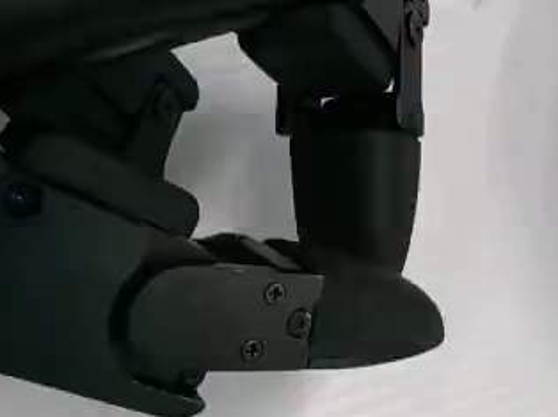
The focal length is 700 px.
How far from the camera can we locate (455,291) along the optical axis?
0.190 m

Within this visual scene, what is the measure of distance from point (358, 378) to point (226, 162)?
0.065m

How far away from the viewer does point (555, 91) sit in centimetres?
21.1

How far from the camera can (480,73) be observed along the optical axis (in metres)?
0.206

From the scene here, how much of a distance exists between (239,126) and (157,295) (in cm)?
10.1

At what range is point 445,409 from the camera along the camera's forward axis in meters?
0.182

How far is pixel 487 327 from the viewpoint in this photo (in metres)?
0.189

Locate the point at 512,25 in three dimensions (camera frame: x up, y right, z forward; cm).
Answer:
(5.7, 7.3, 21.2)

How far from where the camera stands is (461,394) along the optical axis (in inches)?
7.24

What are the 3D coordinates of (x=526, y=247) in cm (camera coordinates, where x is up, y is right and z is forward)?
(-1.1, 7.1, 19.7)

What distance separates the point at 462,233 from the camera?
19.4cm

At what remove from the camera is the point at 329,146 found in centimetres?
13.1

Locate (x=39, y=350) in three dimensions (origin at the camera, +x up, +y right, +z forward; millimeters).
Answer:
(-16, -27, 83)

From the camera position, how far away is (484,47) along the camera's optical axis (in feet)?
0.684

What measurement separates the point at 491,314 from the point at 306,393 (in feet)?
0.183

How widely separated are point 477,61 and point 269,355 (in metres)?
0.138
